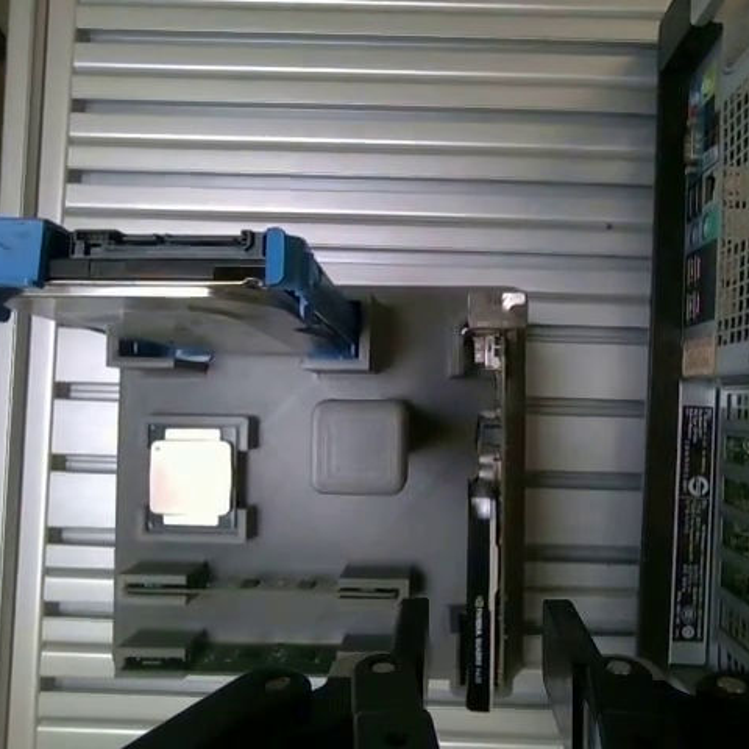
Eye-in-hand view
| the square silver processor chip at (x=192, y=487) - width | 4.1 cm |
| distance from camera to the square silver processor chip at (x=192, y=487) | 30.9 cm |
